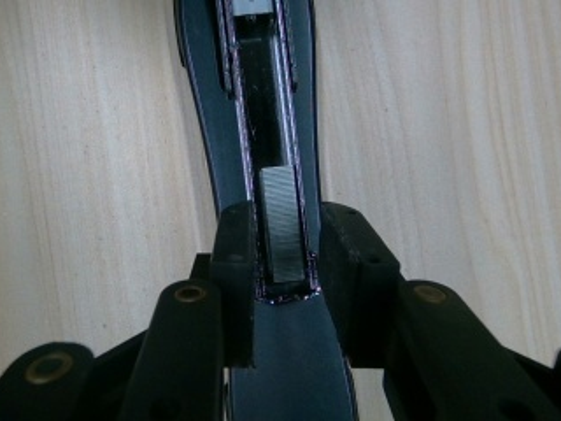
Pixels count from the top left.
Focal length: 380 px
**Question:** How far apart are point (262, 355) and point (537, 323) in real space, point to point in centimetres? Roughly is fine. Reply in plain English.
**Answer:** Estimated: 12 cm.

**Question:** I need to know if point (114, 123) is closer than 30 cm to the camera.
**Answer:** yes

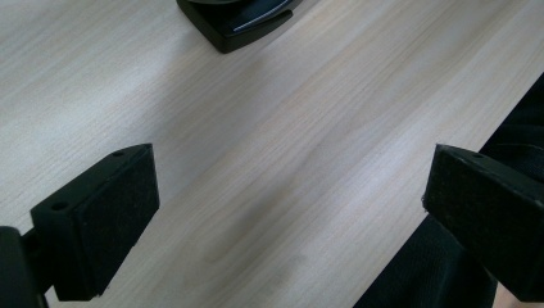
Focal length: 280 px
**Question:** How far apart are point (448, 200) and point (416, 202) in real space, point to point in centimetres? Roughly is fine. Reply in plain English.
**Answer:** Estimated: 9 cm.

**Question:** I need to know if point (489, 186) is closer than 20 cm to the camera.
**Answer:** yes

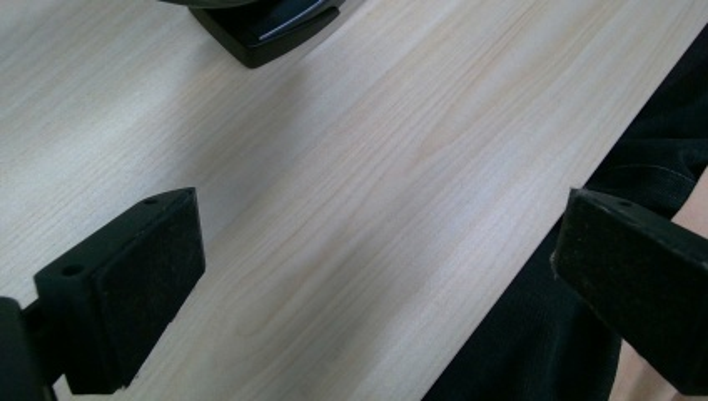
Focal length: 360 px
**Question:** How far apart are point (87, 263) and point (438, 109) in real space, point to point in centimetres? Roughly is fine. Reply in plain English.
**Answer:** Estimated: 15 cm.

**Question:** I need to know if point (683, 52) is closer than 30 cm to the camera.
**Answer:** yes

